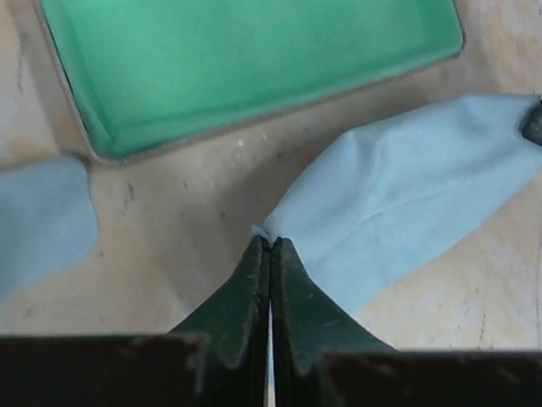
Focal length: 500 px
Q: From this vantage point, how far off is pixel [522, 327]? Measure in cm. A rough figure will do.
A: 24
Q: What's the length of the vector from pixel [107, 33] to pixel [159, 71]? Measure in cm. A rough figure will do.
A: 2
Q: i need the depth for pixel [90, 310]
Measure in cm. A rough figure will do.
A: 17
Q: How far away does pixel [239, 179] sit from the point where this was shot? Measure in cm. A rough figure will do.
A: 19
